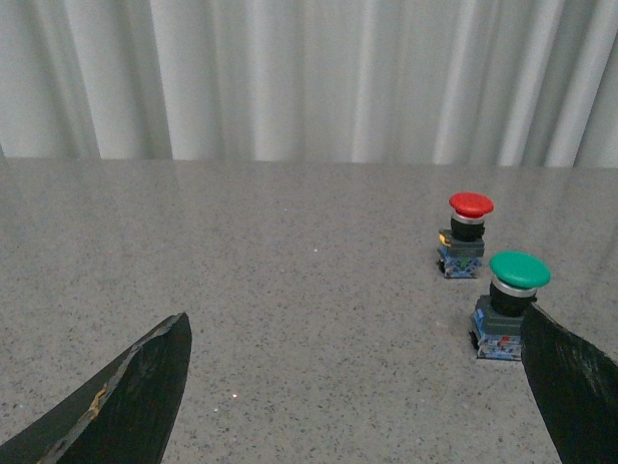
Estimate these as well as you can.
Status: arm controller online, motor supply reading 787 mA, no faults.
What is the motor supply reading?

The motor supply reading is 787 mA.

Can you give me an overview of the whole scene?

A wide, speckled grey-brown surface stretches back to a pale, pleated curtain. Two small items with dark, patterned bases and round coloured tops stand on the right side, and the rest of the surface is mostly bare. Two dark, textured gripper fingers reach in from the lower left and lower right.

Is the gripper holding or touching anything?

The gripper doesn't appear to be holding anything.

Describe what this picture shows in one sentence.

Two small items with round tops, one red and one green, stand on a speckled grey-brown surface in front of a pale curtain, with dark gripper fingers at the lower edges.

Compute the depth of pixel [214, 138] in camera coordinates. Answer in cm.

Roughly 68.7 centimeters.

Of pixel [328, 50] and pixel [254, 289], which lies nearer to the camera?

Pixel [254, 289] is nearer.

Which is more close to camera, the point at [509, 305] or pixel [28, 213]?

Going with the point at [509, 305].

